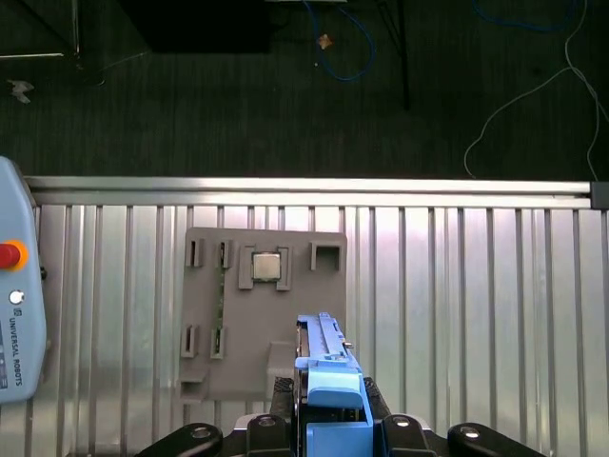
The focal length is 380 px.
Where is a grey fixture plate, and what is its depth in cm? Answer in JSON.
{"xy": [263, 314], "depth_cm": 47.6}
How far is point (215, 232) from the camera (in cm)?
47.9
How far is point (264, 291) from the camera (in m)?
0.477
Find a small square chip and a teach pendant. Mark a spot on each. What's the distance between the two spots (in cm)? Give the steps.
Small square chip: at (268, 267), depth ~ 46.8 cm
Teach pendant: at (14, 314), depth ~ 43.9 cm
Difference in the image plane ~ 30.2 cm
Depth difference = 46.8 - 43.9 = 2.9 cm
Total distance = sqrt(difference in the image plane**2 + depth difference**2) = sqrt(30.2**2 + 2.9**2) = 30.3 cm
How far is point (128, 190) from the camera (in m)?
0.491
